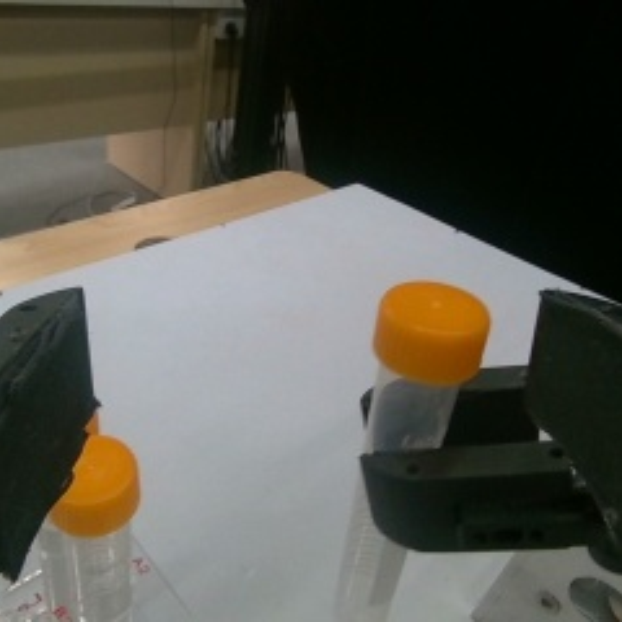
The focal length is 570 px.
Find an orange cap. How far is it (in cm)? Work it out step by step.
Position in the image: (431, 317)
Edge pixels: (379, 319), (482, 345)
Size in the image = √((482 − 379)² + (345 − 319)²) = 106 px
Actual size ≈ 1.9 cm
Distance = focal length × actual size / size in the image = 570 × 1.9 / 106 = 10.2 cm
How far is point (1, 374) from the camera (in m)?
0.071
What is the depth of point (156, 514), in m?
0.254
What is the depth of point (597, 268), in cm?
103.3
